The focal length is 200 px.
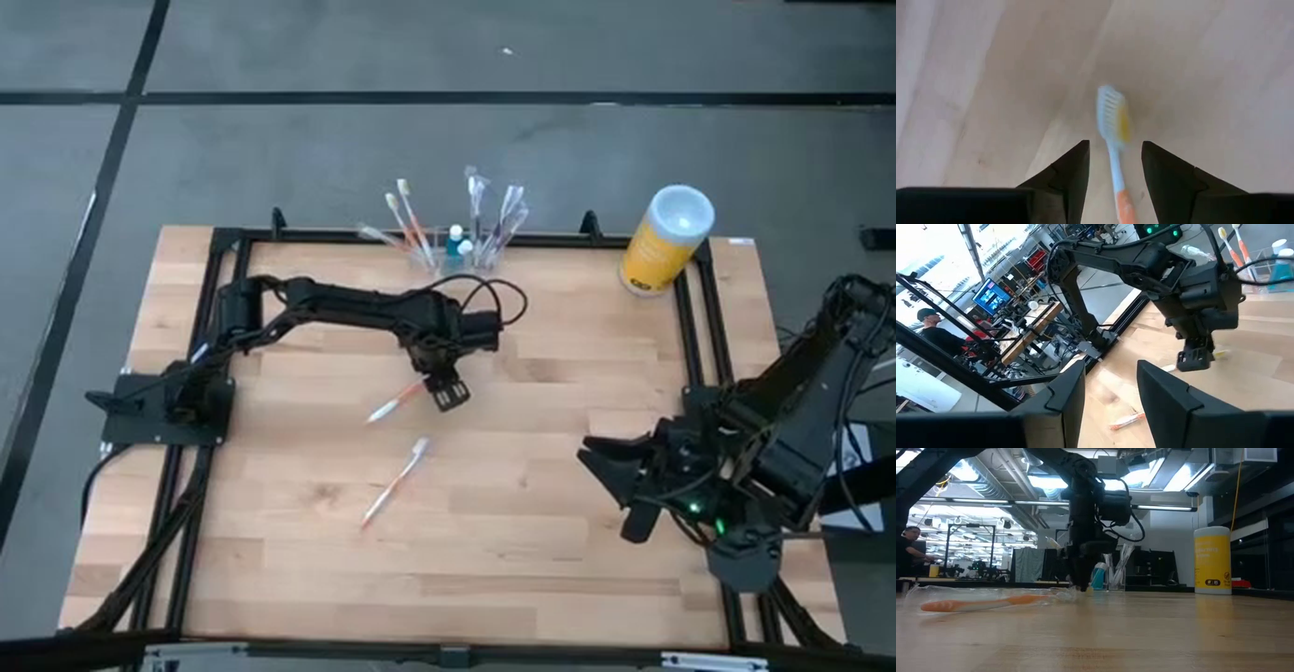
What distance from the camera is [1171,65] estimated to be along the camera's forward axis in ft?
0.351

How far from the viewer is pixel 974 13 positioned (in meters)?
0.104

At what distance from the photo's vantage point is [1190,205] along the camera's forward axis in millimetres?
61

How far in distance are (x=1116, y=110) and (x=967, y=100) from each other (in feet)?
0.285

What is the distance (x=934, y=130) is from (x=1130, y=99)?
12.2 cm

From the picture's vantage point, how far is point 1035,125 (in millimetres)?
119

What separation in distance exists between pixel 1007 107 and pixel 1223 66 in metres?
0.122

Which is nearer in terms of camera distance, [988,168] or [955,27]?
[955,27]

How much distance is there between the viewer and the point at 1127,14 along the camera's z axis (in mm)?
101

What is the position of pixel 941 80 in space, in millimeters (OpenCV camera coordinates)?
(-90, -19, 115)

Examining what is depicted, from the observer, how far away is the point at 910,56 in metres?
0.113

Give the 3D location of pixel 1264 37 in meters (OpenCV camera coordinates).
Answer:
(0.085, -0.039, 0.101)

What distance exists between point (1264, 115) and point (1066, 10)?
0.403 ft

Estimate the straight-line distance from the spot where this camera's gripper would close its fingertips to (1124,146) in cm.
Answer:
1.3

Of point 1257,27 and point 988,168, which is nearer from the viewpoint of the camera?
point 1257,27

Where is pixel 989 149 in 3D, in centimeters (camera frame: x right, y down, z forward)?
(-6.7, 2.2, 12.6)

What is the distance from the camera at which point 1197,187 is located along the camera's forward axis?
6.0 centimetres

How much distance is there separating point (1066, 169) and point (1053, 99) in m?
0.053

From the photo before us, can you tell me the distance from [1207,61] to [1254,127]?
49 mm

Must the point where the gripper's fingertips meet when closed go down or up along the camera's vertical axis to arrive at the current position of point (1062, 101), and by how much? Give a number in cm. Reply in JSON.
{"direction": "up", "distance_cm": 2.6}

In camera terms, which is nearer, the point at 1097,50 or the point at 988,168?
the point at 1097,50

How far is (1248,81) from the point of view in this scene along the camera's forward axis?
10.7 cm

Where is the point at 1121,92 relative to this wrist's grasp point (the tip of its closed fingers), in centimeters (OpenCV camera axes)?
(0.3, -3.1, 0.1)

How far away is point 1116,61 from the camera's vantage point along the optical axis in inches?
4.20

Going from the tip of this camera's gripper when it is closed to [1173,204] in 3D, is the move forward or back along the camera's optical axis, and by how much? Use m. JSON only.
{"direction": "back", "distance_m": 0.038}
